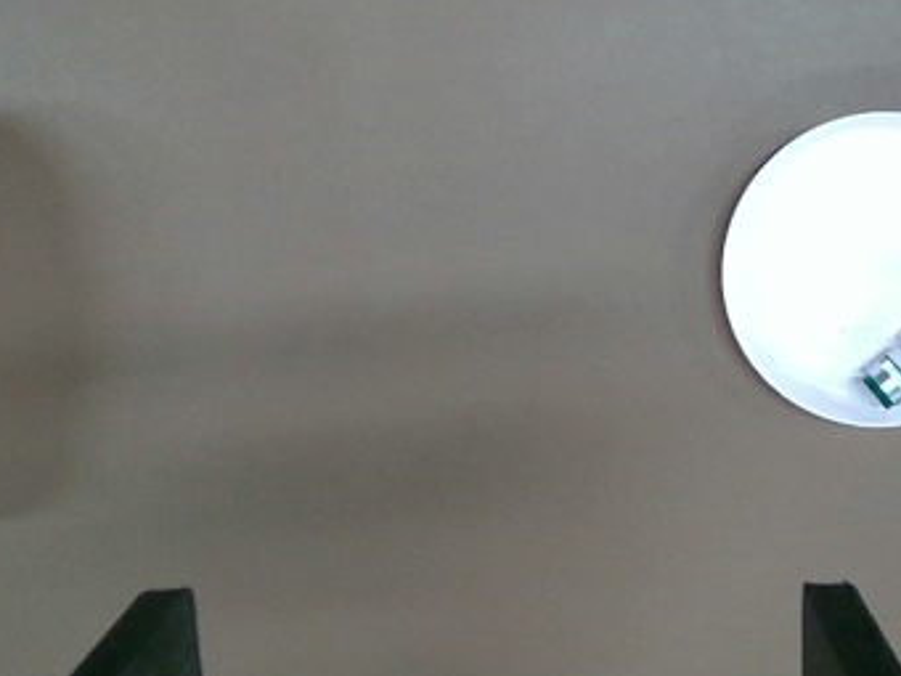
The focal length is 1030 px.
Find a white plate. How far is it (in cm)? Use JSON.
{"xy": [883, 216], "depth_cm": 60.4}
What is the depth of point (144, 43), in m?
0.617
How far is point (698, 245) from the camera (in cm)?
61.5
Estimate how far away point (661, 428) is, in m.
0.625
